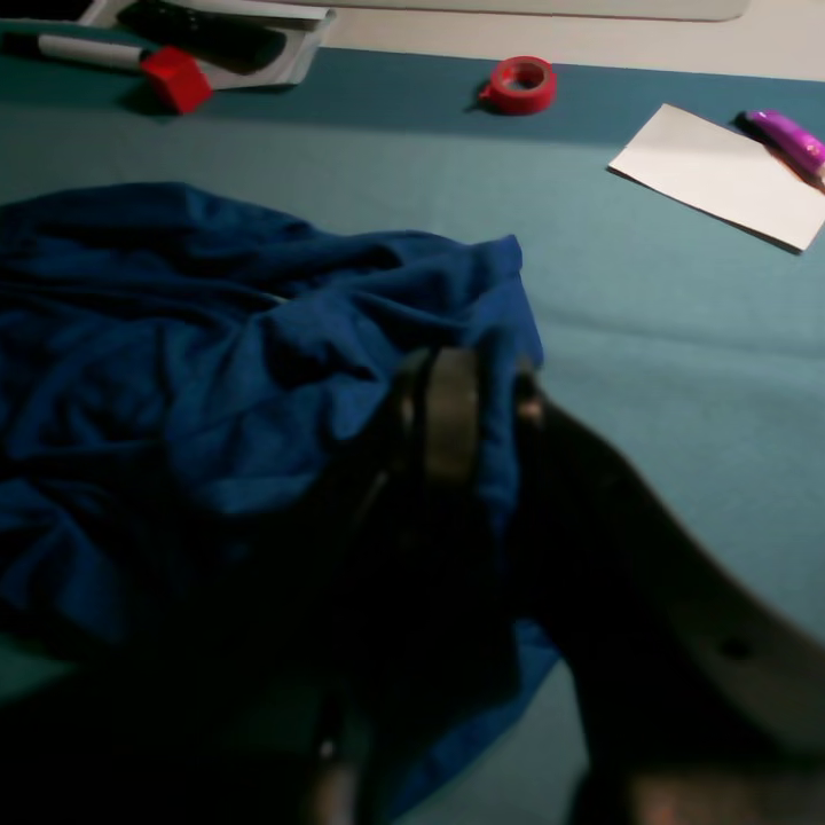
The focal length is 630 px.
(1) How far from the camera would you say the thing at column 730, row 174 is?
Solution: 404 millimetres.
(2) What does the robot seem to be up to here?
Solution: It seems to be handling or folding a piece of blue fabric on a table.
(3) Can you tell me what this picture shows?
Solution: A dark gripper reaches over crumpled blue fabric on a teal surface, with a red roll of tape, a small red block, a white piece of paper and a purple object lying behind it.
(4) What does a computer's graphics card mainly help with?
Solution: Drawing images and video
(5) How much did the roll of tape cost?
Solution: I can't tell its price from a photo.
